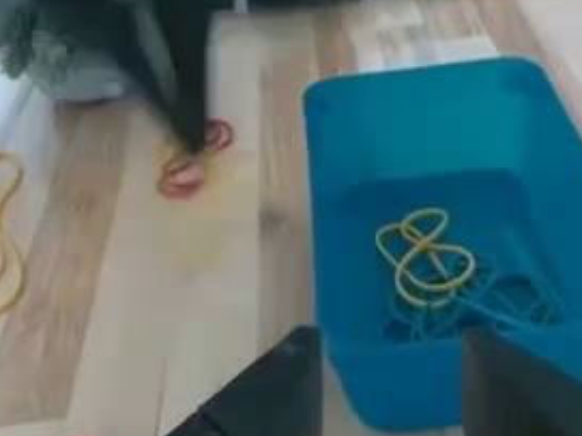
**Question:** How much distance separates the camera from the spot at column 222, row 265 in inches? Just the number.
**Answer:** 14.9

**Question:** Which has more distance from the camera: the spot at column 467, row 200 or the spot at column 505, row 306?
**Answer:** spot at column 467, row 200

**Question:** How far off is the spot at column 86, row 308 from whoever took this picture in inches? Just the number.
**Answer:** 14.5

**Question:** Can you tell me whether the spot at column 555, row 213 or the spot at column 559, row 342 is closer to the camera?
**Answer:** spot at column 559, row 342

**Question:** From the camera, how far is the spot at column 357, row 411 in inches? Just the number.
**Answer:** 11.3

